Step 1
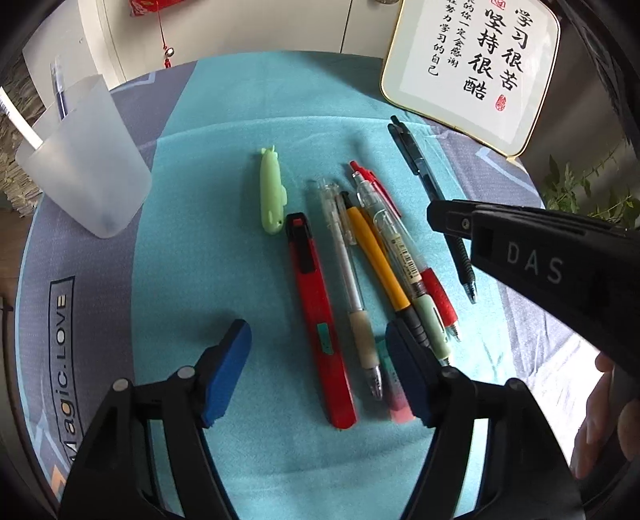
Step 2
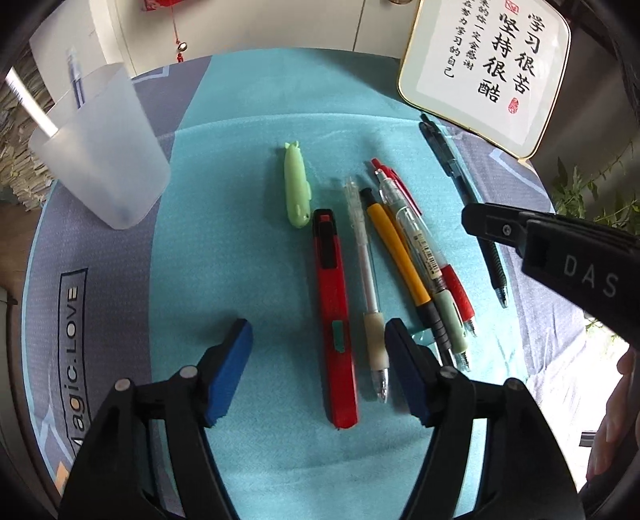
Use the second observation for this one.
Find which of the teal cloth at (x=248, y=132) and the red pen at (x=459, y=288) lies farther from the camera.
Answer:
The teal cloth.
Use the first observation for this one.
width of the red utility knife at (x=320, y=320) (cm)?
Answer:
Approx. 1.4 centimetres.
